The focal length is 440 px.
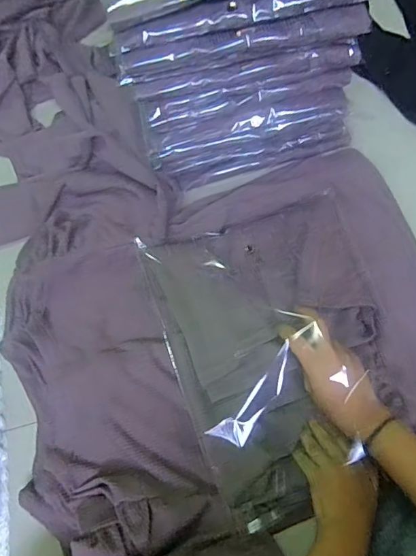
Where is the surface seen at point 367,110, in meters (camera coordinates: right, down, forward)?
(0.243, -0.249, 0.669)

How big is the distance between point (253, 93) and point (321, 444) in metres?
0.424

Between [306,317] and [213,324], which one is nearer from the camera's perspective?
[306,317]

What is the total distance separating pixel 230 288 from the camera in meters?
0.520

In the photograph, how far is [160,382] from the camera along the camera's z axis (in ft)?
1.684

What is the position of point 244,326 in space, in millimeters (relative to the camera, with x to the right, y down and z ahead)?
(43, 57, 497)

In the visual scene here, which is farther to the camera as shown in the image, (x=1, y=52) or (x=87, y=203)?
(x=1, y=52)

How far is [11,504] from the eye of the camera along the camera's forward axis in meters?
0.514

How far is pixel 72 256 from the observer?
59.4 centimetres

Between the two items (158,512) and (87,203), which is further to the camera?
(87,203)

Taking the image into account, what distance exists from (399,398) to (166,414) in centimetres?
25.9

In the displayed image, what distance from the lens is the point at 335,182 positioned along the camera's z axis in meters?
0.609

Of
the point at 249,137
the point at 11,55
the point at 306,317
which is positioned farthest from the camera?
the point at 11,55

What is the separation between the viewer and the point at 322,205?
1.883 feet

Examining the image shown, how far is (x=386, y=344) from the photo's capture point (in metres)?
0.474

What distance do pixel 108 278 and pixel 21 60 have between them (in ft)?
1.297

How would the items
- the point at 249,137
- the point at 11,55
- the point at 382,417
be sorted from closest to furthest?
the point at 382,417, the point at 249,137, the point at 11,55

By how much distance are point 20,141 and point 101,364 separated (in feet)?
1.332

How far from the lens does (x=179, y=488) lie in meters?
0.449

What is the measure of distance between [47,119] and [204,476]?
0.590 m

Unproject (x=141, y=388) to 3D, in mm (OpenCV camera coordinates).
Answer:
(-76, 132, 514)

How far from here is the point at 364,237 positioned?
1.774 ft

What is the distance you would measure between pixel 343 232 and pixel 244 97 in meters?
0.206
